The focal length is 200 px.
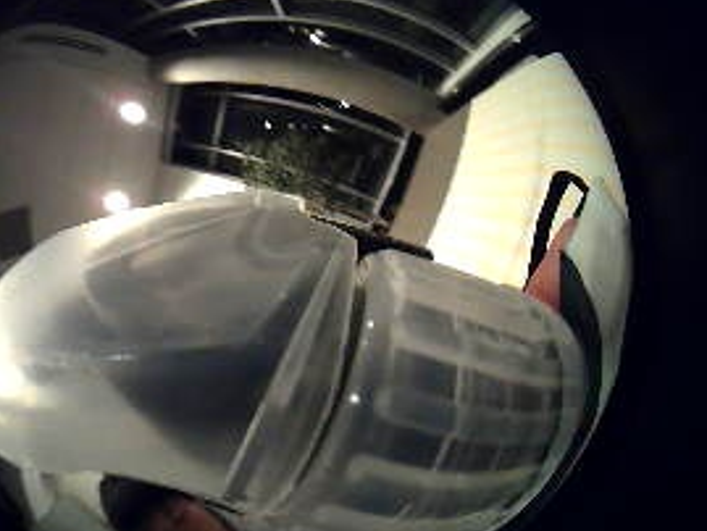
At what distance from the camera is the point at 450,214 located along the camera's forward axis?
67.5cm

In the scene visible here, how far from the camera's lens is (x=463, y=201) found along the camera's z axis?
0.620 meters

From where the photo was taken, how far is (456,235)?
0.616 meters

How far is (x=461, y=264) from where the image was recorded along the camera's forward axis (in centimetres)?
55.1
